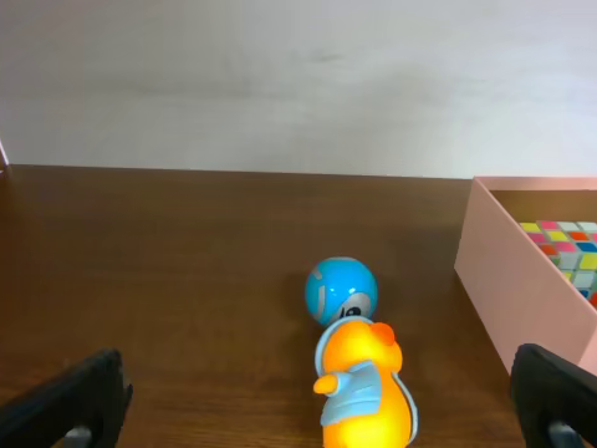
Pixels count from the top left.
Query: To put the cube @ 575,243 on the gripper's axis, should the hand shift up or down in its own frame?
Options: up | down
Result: down
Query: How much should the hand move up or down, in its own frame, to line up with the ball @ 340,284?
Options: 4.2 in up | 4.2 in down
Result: 4.2 in down
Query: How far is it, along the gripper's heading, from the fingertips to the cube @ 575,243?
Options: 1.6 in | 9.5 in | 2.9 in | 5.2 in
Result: 9.5 in
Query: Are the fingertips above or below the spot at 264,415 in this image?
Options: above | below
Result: above
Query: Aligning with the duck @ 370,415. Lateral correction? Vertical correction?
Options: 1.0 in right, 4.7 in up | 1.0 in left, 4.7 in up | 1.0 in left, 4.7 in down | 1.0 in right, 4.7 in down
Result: 1.0 in right, 4.7 in down
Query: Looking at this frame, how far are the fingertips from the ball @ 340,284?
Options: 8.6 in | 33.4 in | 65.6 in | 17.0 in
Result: 8.6 in
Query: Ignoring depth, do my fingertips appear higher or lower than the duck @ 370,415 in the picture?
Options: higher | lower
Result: higher
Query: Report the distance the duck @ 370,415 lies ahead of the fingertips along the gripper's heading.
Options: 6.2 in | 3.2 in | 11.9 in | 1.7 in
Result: 3.2 in
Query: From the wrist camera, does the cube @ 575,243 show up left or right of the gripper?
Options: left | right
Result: right
